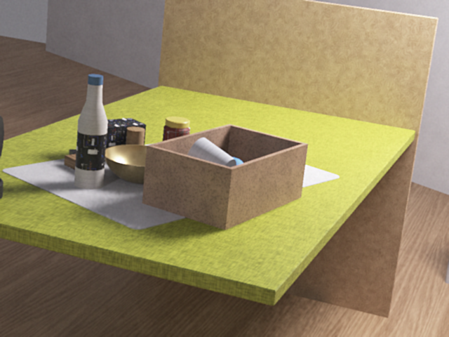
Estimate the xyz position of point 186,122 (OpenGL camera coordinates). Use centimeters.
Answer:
(-8.7, 10.6, -214.6)

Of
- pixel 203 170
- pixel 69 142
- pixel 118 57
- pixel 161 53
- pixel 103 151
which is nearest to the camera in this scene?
pixel 203 170

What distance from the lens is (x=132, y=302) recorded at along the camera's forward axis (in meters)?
2.83

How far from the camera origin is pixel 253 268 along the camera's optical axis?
1.58 m

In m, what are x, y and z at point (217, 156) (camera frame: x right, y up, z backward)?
(-0.014, 0.023, -1.806)

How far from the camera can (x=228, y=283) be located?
1.53m

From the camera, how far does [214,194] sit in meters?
1.75

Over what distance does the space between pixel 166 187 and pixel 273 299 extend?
400mm

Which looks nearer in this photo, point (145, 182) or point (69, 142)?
point (145, 182)

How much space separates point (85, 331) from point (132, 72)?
3660 millimetres

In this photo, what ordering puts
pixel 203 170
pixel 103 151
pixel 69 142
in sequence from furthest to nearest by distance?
pixel 69 142, pixel 103 151, pixel 203 170

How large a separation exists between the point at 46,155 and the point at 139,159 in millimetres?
222

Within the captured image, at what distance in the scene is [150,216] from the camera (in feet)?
5.84

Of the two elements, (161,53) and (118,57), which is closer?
(161,53)

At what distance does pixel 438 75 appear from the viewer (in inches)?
168.66

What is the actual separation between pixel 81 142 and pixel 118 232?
276 millimetres

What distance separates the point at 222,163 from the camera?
1798 mm

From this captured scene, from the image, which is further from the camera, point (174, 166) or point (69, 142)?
point (69, 142)

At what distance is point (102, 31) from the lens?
6.31 meters

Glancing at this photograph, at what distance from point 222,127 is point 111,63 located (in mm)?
4362

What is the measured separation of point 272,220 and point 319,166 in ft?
1.52

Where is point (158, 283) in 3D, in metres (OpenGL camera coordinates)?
(-0.214, -0.372, -2.988)

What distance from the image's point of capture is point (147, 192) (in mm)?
1837
